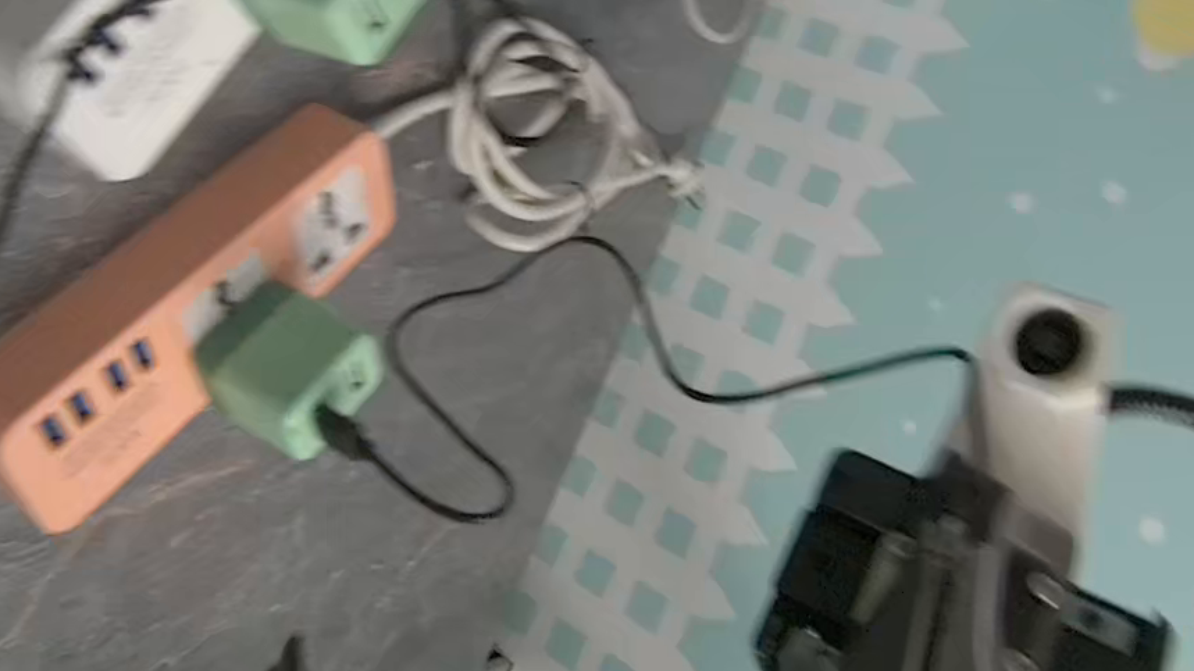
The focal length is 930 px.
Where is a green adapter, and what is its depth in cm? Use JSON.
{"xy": [281, 360], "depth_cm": 29.6}
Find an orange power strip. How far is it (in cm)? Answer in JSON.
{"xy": [86, 384], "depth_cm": 27.1}
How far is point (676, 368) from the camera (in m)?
0.812
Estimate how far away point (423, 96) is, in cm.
41.6
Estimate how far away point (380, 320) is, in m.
0.447
